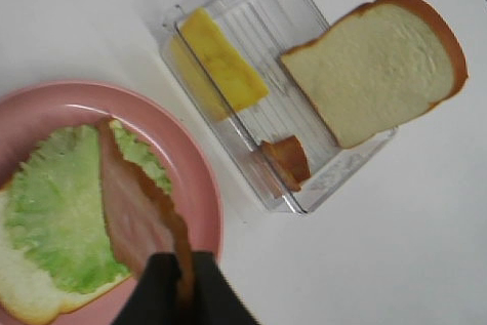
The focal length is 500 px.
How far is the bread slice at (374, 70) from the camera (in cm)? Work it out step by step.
Physical size ≈ 13.2 cm
Edges: (314, 108), (446, 25)
Apparent size = √((446 - 314)² + (108 - 25)²) = 156 px
Distance = focal length × physical size / apparent size = 500 × 13.2 / 156 = 42.3 cm
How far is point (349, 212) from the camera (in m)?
0.470
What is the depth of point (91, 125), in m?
0.382
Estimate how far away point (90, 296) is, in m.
0.344
